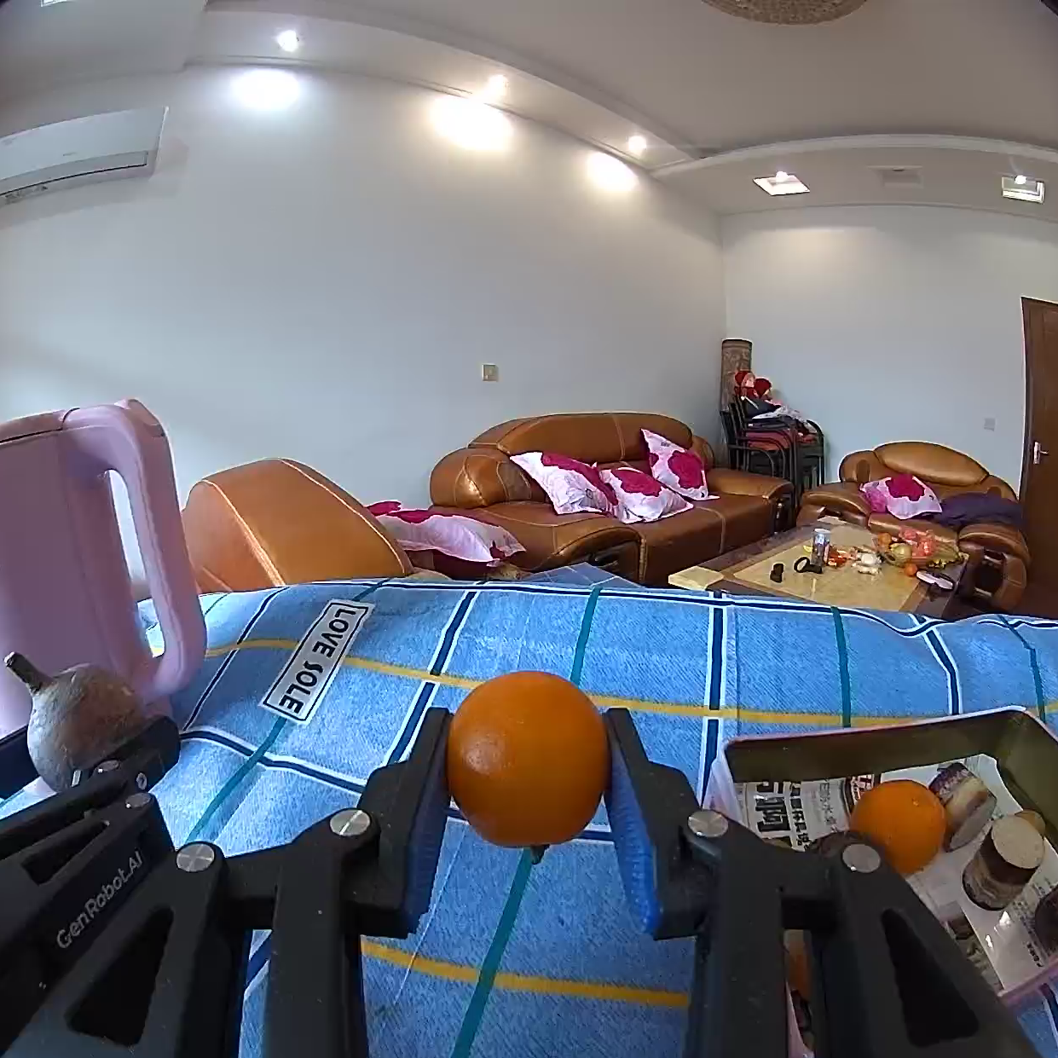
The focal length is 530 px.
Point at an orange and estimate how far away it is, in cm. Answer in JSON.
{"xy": [528, 764], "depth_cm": 9.8}
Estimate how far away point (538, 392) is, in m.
2.789
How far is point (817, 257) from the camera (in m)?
3.108
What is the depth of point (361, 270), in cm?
197.9
